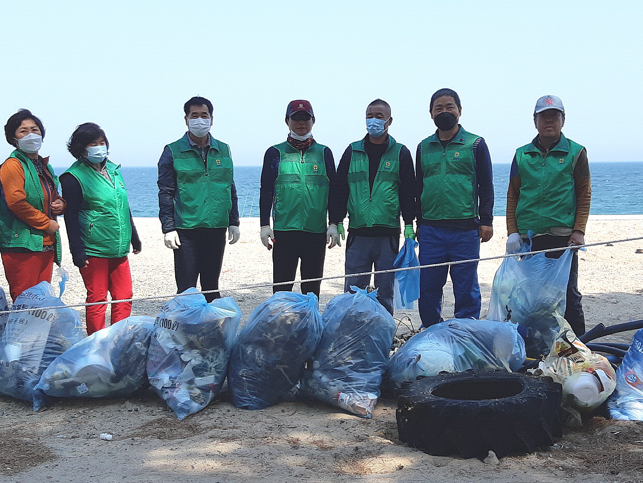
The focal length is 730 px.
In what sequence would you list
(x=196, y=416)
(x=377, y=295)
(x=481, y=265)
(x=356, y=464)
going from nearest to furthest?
(x=356, y=464), (x=196, y=416), (x=377, y=295), (x=481, y=265)

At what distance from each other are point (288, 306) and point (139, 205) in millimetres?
43698

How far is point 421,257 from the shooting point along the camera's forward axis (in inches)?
202

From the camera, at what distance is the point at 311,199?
16.3ft

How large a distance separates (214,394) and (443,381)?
1255 mm

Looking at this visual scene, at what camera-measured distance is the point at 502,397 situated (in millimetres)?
3661

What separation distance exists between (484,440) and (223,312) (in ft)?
5.12

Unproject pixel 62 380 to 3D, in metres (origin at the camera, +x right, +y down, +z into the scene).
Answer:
(-1.39, 0.75, 4.05)

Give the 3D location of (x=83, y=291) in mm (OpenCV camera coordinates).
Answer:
(-2483, 530, 7864)

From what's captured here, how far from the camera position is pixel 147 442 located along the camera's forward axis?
3538 millimetres

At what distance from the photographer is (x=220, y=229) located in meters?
5.05

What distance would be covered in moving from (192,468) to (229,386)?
935mm

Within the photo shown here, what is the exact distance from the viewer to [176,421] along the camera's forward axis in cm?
382

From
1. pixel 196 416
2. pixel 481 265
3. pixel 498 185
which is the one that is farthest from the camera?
pixel 498 185

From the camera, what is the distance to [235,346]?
4055 millimetres

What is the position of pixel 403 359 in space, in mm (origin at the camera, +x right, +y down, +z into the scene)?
(453, 652, 4035)

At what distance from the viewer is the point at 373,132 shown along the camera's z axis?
5.00m

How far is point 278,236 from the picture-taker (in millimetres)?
5106

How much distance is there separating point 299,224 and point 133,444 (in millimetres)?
1961

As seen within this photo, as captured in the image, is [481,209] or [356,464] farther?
[481,209]

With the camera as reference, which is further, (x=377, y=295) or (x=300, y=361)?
(x=377, y=295)

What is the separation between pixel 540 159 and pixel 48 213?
313cm
